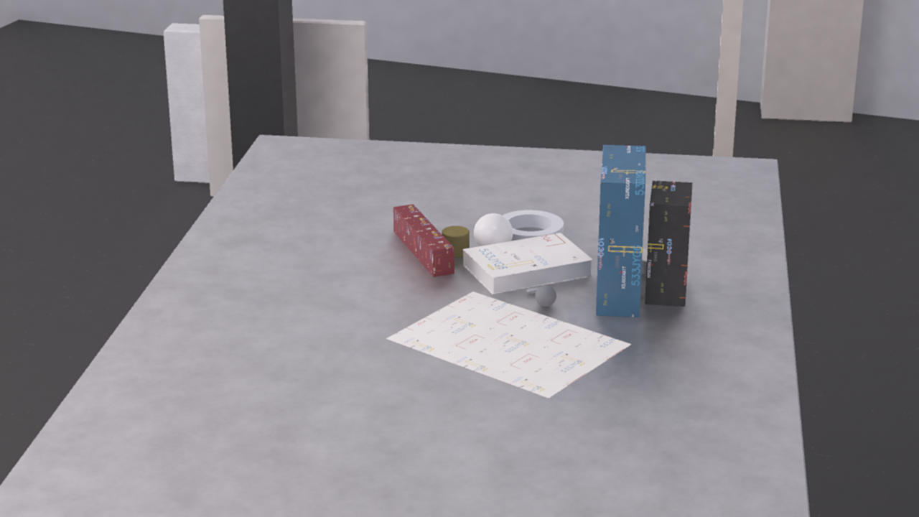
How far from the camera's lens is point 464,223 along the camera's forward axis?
290.3 cm

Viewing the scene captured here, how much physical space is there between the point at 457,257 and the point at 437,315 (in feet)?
0.722

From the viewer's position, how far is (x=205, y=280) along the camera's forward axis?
2.689 metres

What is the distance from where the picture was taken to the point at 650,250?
8.422 ft

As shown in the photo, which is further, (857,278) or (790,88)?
(790,88)

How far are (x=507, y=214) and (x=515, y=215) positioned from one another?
0.045 ft

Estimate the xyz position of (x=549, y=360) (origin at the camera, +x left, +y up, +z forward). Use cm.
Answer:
(-13.1, -14.8, 243.4)

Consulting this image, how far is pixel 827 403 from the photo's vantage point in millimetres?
3777

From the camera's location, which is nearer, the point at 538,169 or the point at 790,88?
the point at 538,169

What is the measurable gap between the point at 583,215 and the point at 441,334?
524mm

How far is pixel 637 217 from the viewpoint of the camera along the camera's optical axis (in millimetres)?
2496

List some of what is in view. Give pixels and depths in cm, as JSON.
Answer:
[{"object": "box", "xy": [621, 230], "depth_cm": 250.7}, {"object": "book", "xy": [527, 263], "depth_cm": 267.8}]

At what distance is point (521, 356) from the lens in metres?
2.444

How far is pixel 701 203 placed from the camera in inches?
117.56

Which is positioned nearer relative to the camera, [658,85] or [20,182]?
[20,182]

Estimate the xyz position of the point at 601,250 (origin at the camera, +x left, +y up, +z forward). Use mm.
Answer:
(-213, 12, 2523)

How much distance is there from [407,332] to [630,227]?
36.8 cm

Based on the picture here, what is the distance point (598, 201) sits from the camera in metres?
2.996
